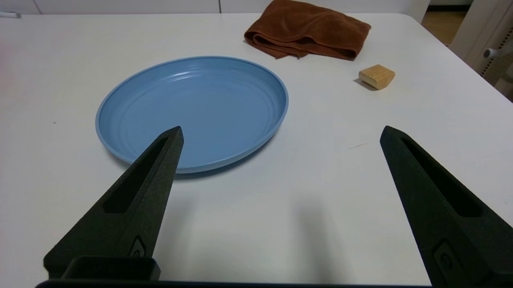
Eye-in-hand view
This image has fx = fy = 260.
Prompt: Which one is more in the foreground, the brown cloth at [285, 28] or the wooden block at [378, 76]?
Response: the wooden block

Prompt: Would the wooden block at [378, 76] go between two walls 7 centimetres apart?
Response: yes

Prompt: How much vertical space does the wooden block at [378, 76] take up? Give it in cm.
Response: 2.1 centimetres

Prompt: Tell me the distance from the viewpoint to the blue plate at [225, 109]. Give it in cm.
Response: 30.4 centimetres

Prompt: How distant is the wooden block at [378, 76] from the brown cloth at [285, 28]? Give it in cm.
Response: 18.7 centimetres

